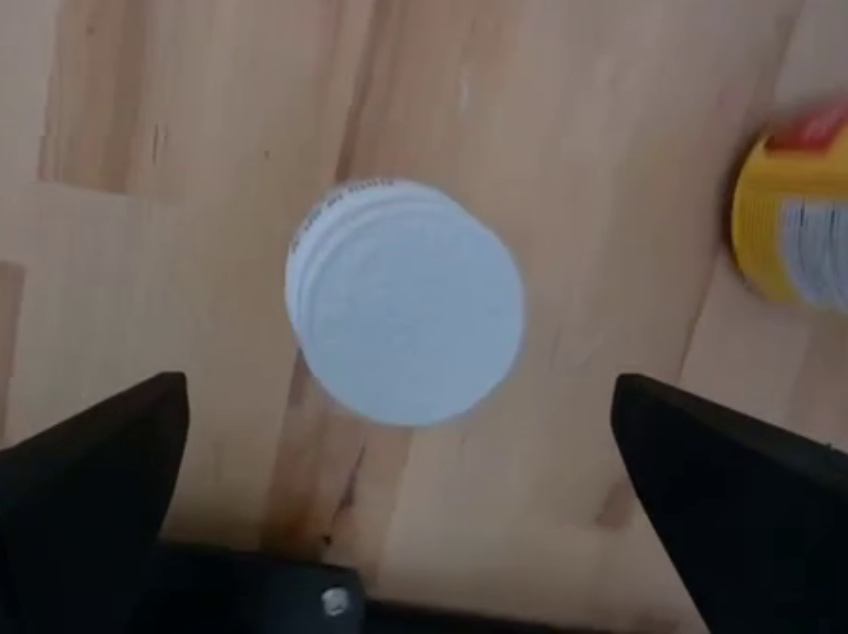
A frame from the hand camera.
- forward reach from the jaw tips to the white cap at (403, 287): 1.0 centimeters
